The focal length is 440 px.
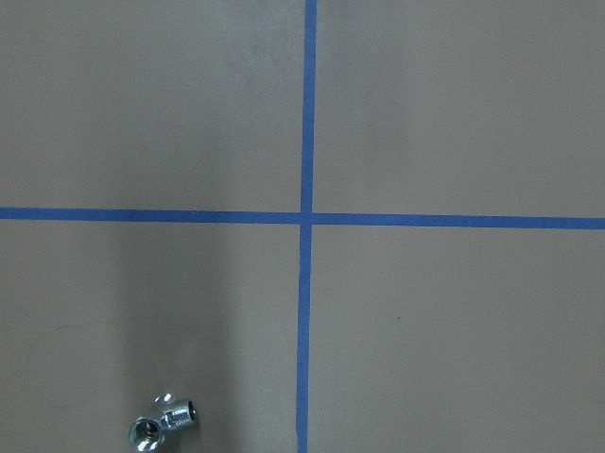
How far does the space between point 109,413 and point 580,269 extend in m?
0.43

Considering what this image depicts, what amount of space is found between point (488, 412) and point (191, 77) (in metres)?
0.39

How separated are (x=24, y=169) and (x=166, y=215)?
125 millimetres

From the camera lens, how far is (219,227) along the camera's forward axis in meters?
0.37

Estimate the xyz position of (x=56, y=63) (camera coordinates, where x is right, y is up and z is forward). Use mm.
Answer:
(-208, 136, 367)

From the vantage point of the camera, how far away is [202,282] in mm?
371

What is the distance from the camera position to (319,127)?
37.5cm

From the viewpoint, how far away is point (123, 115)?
0.37m

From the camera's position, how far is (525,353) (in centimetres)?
38.3

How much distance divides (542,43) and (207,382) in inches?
16.35

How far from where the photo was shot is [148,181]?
0.37 metres

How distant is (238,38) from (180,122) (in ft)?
0.29

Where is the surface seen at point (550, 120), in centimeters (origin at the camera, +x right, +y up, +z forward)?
(21.9, 9.2, 38.4)

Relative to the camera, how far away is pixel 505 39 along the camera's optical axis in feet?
1.25

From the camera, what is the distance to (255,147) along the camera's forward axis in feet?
1.23

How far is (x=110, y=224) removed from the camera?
1.208 feet

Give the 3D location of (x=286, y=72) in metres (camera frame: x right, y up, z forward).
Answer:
(-0.014, 0.131, 0.375)
